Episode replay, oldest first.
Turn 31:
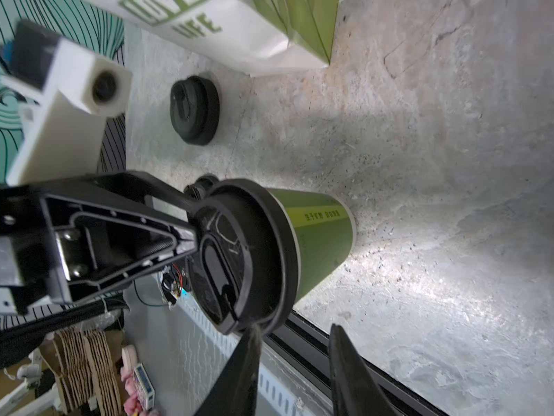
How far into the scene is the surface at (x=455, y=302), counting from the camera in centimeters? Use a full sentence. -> The surface at (x=455, y=302) appears at a camera distance of 15.5 cm.
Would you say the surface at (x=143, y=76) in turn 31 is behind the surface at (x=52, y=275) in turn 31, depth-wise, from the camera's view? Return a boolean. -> True
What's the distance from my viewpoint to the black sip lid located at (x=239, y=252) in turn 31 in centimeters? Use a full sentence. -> The black sip lid located at (x=239, y=252) in turn 31 lies at roughly 11.6 cm from the camera.
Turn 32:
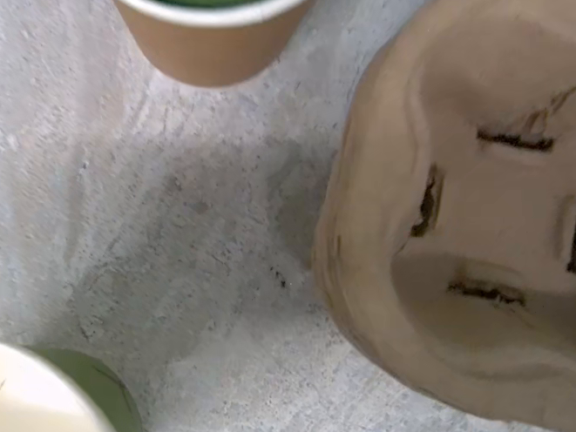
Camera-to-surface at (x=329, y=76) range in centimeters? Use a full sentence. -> Along the camera's viewing axis, the surface at (x=329, y=76) is 24.4 cm out.
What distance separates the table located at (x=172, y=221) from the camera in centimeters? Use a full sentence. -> From where the picture was taken, the table located at (x=172, y=221) is about 22.8 cm away.
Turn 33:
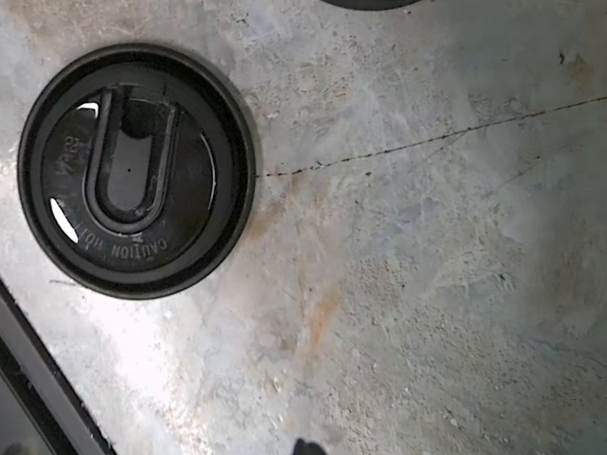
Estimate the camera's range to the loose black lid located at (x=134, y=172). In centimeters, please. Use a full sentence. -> The z-distance from the camera to the loose black lid located at (x=134, y=172) is 16.7 cm.
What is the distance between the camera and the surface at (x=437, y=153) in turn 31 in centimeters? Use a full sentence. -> The distance from the camera to the surface at (x=437, y=153) in turn 31 is 15.5 cm.
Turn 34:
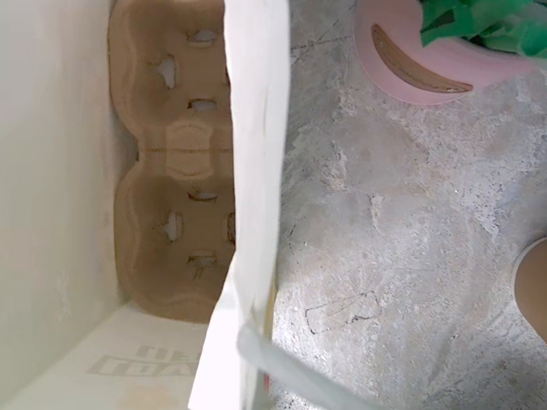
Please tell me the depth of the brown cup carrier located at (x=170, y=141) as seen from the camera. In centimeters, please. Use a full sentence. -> The camera depth at the brown cup carrier located at (x=170, y=141) is 29.1 cm.
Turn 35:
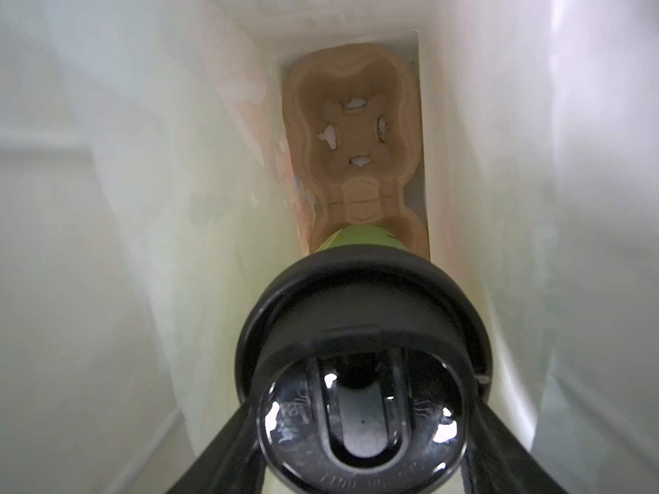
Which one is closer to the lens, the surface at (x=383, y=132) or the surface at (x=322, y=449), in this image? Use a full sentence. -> Of the surface at (x=383, y=132) and the surface at (x=322, y=449), the lower depth value goes to the surface at (x=322, y=449).
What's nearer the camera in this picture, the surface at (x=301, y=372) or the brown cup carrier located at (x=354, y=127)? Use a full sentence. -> Out of the surface at (x=301, y=372) and the brown cup carrier located at (x=354, y=127), closest to the camera is the surface at (x=301, y=372).
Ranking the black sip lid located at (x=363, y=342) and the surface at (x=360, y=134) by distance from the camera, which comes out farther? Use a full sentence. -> Ranking the black sip lid located at (x=363, y=342) and the surface at (x=360, y=134) by depth, the farther comes out as the surface at (x=360, y=134).
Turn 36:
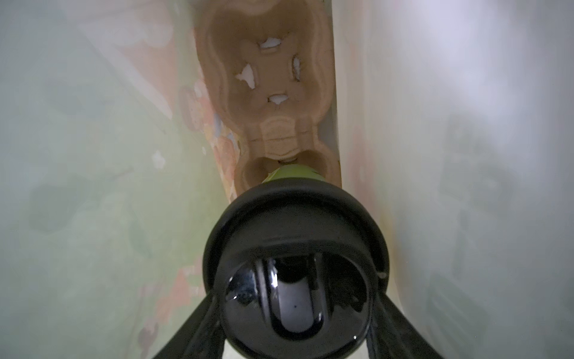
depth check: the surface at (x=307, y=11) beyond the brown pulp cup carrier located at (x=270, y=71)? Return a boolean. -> False
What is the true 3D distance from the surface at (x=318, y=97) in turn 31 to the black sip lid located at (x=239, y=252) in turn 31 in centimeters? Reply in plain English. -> Straight-line distance, the surface at (x=318, y=97) in turn 31 to the black sip lid located at (x=239, y=252) in turn 31: 16.6 cm.
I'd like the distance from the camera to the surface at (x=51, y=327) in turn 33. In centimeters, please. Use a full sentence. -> The distance from the camera to the surface at (x=51, y=327) in turn 33 is 19.2 cm.
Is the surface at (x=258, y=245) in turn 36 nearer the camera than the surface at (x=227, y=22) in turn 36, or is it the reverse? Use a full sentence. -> Of the two, the surface at (x=258, y=245) in turn 36 and the surface at (x=227, y=22) in turn 36, the one nearest the camera is the surface at (x=258, y=245) in turn 36.
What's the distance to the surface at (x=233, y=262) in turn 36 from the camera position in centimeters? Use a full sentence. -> The surface at (x=233, y=262) in turn 36 lies at roughly 7.0 cm from the camera.
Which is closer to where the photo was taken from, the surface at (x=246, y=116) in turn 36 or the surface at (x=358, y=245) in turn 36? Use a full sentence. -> The surface at (x=246, y=116) in turn 36 and the surface at (x=358, y=245) in turn 36 differ in depth, and the closer of them is the surface at (x=358, y=245) in turn 36.
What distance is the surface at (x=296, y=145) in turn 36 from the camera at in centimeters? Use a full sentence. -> In camera coordinates, the surface at (x=296, y=145) in turn 36 has a depth of 19.5 cm.
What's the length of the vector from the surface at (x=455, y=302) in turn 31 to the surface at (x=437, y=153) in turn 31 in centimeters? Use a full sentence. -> The Euclidean distance from the surface at (x=455, y=302) in turn 31 to the surface at (x=437, y=153) in turn 31 measures 9.8 cm.
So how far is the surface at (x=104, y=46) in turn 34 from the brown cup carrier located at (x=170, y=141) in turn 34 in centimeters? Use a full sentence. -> A straight line from the surface at (x=104, y=46) in turn 34 to the brown cup carrier located at (x=170, y=141) in turn 34 would be 6.8 cm long.
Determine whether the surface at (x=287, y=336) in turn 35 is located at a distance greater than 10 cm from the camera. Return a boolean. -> False
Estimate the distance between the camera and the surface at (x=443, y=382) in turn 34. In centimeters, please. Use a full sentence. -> Relative to the camera, the surface at (x=443, y=382) in turn 34 sits at a depth of 33.7 cm.
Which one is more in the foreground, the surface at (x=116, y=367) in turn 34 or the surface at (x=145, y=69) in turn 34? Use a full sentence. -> Between the surface at (x=116, y=367) in turn 34 and the surface at (x=145, y=69) in turn 34, the one that comes first in depth is the surface at (x=116, y=367) in turn 34.
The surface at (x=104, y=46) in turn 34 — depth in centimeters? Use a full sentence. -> The surface at (x=104, y=46) in turn 34 has a depth from the camera of 26.0 cm.
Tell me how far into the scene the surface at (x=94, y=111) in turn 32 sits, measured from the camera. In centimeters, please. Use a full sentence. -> The depth of the surface at (x=94, y=111) in turn 32 is 22.9 cm.
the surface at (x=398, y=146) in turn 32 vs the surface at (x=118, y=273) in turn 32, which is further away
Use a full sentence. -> Ranking the surface at (x=398, y=146) in turn 32 and the surface at (x=118, y=273) in turn 32 by depth, the farther comes out as the surface at (x=118, y=273) in turn 32.
